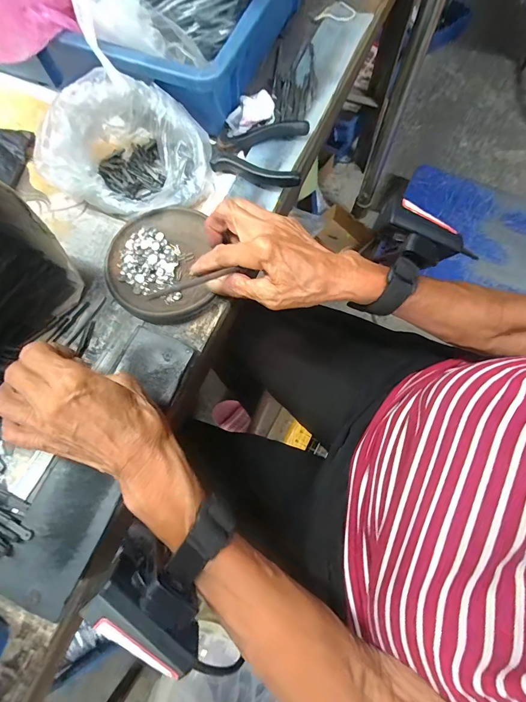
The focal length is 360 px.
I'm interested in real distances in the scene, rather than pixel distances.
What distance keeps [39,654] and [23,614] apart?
28mm

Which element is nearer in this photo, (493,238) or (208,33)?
(208,33)

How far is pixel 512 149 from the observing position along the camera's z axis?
1.193 m

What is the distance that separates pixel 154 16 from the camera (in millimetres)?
344

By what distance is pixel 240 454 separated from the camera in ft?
1.395

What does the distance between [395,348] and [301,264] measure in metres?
0.189

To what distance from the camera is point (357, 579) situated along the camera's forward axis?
0.277 m

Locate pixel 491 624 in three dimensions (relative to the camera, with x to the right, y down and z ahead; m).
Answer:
(0.119, 0.142, 0.186)

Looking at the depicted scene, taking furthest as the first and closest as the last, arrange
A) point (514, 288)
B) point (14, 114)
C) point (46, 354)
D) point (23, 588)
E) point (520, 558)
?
point (514, 288) > point (14, 114) > point (23, 588) > point (46, 354) > point (520, 558)

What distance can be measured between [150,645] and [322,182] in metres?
1.212

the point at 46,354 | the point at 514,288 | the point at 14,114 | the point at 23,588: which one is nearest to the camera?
the point at 46,354

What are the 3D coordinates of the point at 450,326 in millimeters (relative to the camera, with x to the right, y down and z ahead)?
(167, -22, 318)

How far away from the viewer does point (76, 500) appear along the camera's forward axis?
0.265 meters

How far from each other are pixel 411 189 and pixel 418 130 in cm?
30.8

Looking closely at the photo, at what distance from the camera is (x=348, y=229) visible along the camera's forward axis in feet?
3.586

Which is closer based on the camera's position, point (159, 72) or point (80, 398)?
point (80, 398)

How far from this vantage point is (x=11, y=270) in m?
0.317

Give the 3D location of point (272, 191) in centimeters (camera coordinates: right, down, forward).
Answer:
(0.9, -15.9, 35.7)

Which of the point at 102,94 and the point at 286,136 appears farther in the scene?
the point at 286,136

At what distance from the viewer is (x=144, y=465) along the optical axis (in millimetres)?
224

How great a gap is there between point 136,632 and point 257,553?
0.267 ft

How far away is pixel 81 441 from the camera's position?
223 mm

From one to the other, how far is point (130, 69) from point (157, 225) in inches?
5.62
